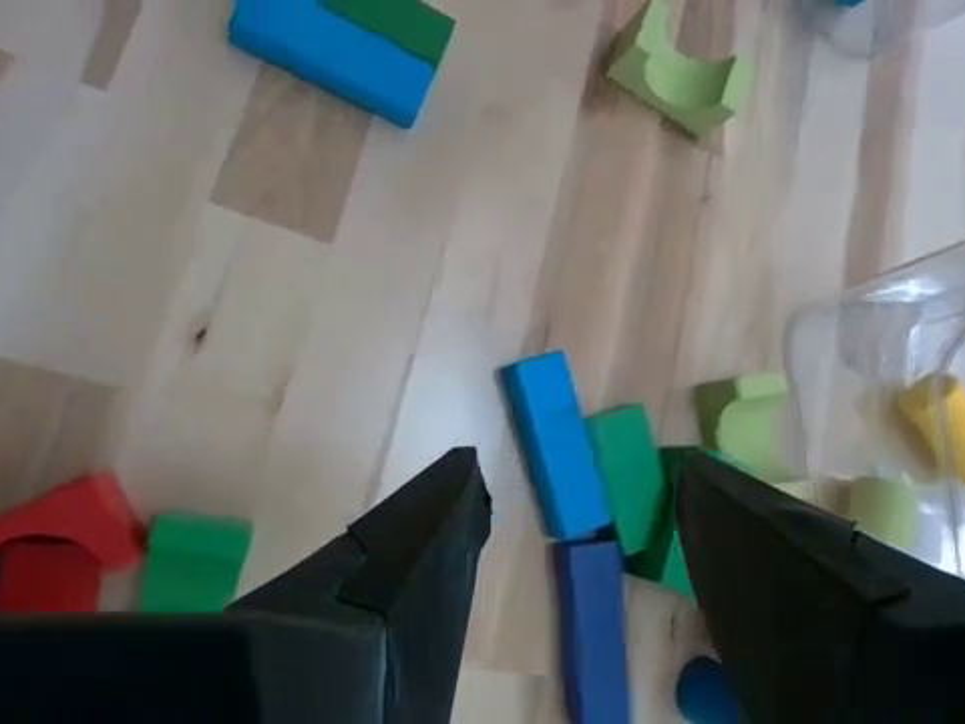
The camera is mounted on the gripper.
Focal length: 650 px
- Knock the green block at column 198, row 544 into the blue bar block at column 537, row 383: which way does the blue bar block at column 537, row 383 go on camera, right or left?
- right
- To put the green block at column 198, row 544 at the image centre by turning the camera, should the camera turn left or right?
- left
